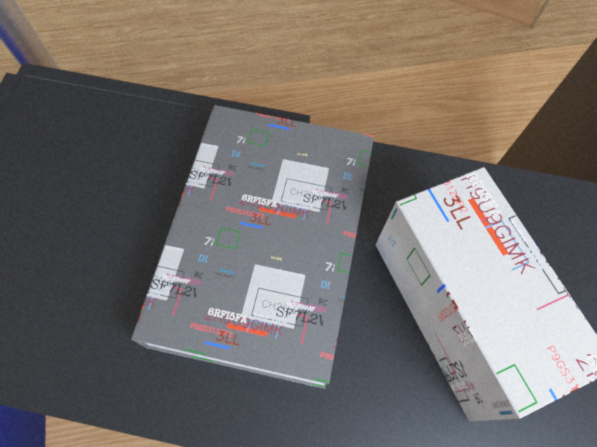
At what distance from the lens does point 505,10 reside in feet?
6.174

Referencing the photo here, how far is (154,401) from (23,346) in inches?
3.86

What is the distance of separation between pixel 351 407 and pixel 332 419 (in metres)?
0.015

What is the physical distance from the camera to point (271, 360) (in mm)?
292

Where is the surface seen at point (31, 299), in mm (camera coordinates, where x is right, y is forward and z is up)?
(-187, 336, -53)

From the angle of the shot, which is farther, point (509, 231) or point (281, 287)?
point (281, 287)

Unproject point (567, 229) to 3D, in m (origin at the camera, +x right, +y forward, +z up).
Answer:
(0.206, 0.367, -0.004)

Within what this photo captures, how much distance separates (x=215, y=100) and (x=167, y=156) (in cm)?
6.5

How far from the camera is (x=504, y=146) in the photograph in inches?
34.75

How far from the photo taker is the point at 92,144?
387mm

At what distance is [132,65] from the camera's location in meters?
1.746

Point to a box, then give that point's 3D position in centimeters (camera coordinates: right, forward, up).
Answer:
[486,299], at (10.5, 26.7, -4.2)

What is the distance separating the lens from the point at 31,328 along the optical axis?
327 mm

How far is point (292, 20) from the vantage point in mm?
1853

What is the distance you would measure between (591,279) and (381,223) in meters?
0.157

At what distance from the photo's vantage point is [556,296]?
0.268 meters

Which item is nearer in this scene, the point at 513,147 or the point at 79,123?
the point at 79,123

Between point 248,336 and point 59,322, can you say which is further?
point 59,322
